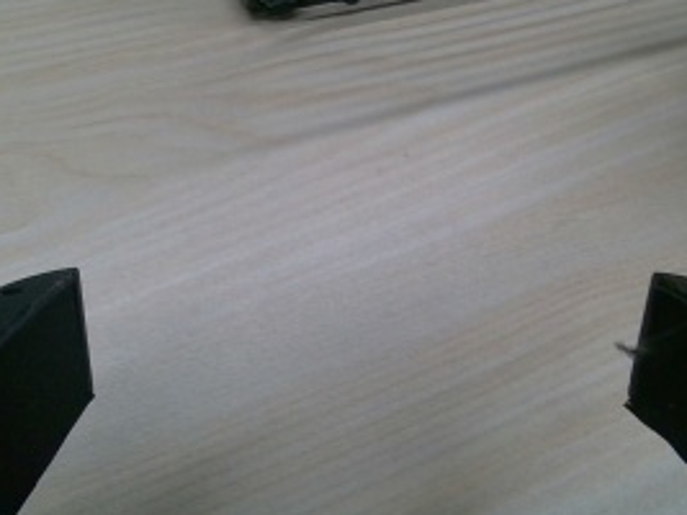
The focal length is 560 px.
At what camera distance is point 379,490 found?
4.71 inches

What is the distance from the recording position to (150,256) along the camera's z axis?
0.142m

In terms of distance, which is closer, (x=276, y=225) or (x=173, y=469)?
(x=173, y=469)

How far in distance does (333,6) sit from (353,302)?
12.0cm

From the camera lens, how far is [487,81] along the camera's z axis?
19.2 centimetres

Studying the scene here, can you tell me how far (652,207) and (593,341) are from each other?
0.175 ft

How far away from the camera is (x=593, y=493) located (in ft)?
0.411

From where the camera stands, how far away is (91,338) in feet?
0.422

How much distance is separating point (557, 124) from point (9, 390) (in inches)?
6.83

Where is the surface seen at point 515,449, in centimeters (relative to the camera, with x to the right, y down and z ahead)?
(3.9, 4.3, 12.8)

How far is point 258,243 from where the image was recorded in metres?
0.148

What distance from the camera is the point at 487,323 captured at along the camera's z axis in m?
0.144

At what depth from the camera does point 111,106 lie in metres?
0.167

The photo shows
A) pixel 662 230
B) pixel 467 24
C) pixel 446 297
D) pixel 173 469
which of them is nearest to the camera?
pixel 173 469

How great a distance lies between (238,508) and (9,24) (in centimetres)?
17.4

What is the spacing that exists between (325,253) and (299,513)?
0.064 meters

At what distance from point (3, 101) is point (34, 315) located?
0.127m

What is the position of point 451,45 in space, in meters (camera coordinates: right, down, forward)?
(0.038, -0.075, 0.200)

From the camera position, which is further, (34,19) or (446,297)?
(34,19)

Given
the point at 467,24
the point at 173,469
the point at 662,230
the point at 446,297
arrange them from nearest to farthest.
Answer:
the point at 173,469, the point at 446,297, the point at 662,230, the point at 467,24

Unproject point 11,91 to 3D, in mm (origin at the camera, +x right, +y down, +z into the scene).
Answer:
(-103, -51, 165)

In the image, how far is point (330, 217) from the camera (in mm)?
155

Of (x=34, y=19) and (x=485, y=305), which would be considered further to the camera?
(x=34, y=19)
